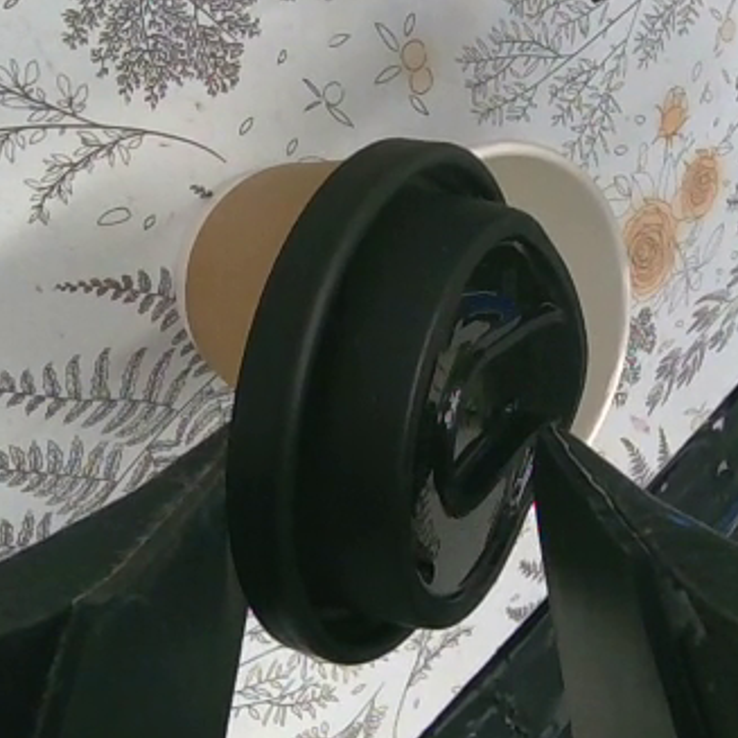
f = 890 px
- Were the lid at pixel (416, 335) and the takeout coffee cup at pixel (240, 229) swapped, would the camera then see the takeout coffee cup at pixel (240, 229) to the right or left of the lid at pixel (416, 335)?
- right
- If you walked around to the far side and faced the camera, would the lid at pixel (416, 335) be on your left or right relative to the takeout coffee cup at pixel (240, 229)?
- left
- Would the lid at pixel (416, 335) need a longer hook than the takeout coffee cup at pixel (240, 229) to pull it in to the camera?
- no
